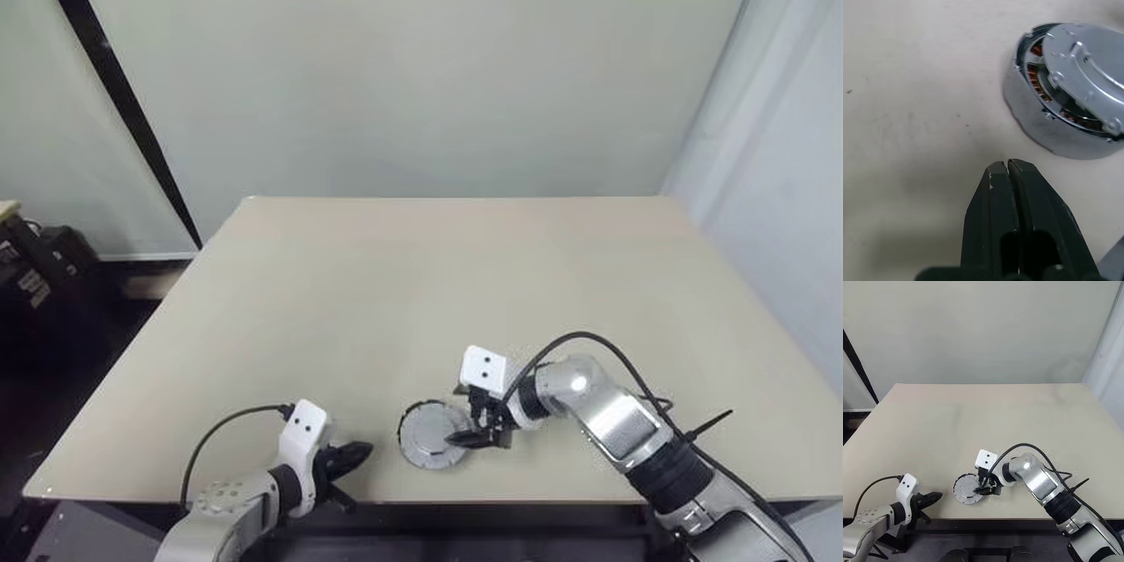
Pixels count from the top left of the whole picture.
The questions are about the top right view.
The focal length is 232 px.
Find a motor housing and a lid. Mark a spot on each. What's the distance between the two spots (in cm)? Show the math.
Motor housing: pixel (1050, 125), depth ≈ 12.7 cm
Lid: pixel (1112, 80), depth ≈ 11.9 cm
Difference across the image ≈ 3.8 cm
Depth difference = 12.7 - 11.9 = 0.8 cm
Distance = √(difference across the image² + depth difference²) = √(3.8² + 0.8²) = 3.9 cm
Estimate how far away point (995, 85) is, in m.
0.15
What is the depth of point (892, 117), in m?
0.12
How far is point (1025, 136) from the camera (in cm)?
13.5
